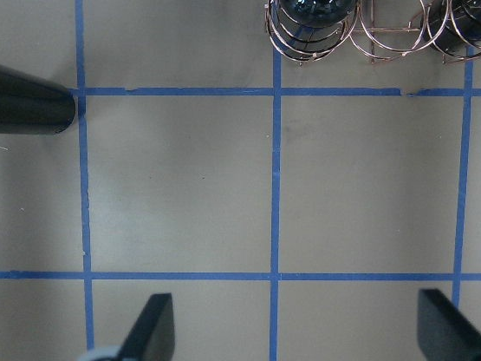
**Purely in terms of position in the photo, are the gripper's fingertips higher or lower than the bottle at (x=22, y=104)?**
lower

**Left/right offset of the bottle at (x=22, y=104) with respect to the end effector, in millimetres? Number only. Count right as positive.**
-239

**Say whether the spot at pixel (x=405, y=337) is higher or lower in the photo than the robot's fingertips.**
lower

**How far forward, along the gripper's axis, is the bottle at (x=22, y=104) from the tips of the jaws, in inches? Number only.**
9.0

